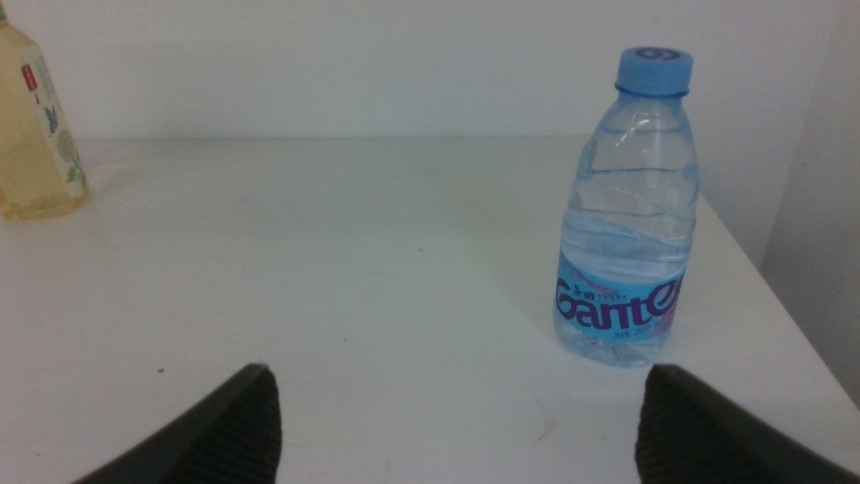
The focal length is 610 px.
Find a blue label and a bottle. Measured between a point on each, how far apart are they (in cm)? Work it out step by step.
Blue label: at (620, 311), depth ≈ 31.3 cm
Bottle: at (634, 188), depth ≈ 28.6 cm
Gap across the image ≈ 6.0 cm
Depth gap = 31.3 - 28.6 = 2.7 cm
Total distance = √(gap across the image² + depth gap²) = √(6.0² + 2.7²) = 6.6 cm
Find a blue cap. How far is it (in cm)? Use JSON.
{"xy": [655, 67], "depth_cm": 25.9}
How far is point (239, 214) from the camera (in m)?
0.49
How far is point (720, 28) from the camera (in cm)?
58.1
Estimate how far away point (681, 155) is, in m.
0.28
